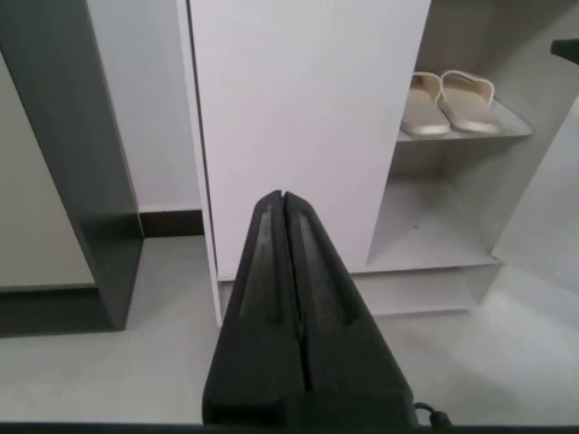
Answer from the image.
Question: Check which of the surface at column 276, row 23 and the surface at column 534, row 176 is farther from the camera. Tell me briefly.
Answer: the surface at column 534, row 176

Question: What's the range from the camera to the floor at column 47, row 374 (centimetres)? Tell me briefly.
Answer: Maybe 59.3 centimetres.

Question: Does the gap between the lens and the surface at column 469, row 397 exceed 80 centimetres?
Answer: No

Question: need distance the surface at column 276, row 23 to the surface at column 399, row 299
In centimetres, please. Tell me briefly.
Answer: Looks like 51.2 centimetres.

Question: Estimate depth: the surface at column 47, row 386. In centimetres, please. Answer in a sentence.
Answer: The surface at column 47, row 386 sits about 57.9 centimetres away.

Question: i need the depth for the surface at column 399, row 299
In centimetres, please. Answer in a sentence.
Answer: It's roughly 70.8 centimetres from the lens.

Question: Do you think the surface at column 128, row 112 or the surface at column 251, row 156 is closer to the camera? Tell me briefly.
Answer: The surface at column 251, row 156, I think.

